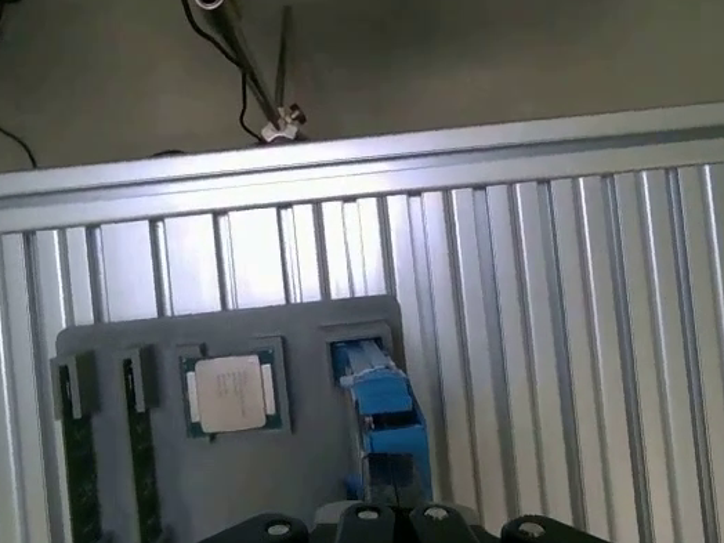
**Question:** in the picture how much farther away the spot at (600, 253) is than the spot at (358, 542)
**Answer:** approx. 23.9 centimeters

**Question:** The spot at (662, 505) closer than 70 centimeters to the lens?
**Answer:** yes

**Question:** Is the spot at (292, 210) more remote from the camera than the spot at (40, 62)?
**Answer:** no

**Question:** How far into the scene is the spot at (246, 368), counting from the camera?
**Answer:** approx. 30.7 centimeters

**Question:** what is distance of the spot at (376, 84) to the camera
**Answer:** approx. 118.2 centimeters

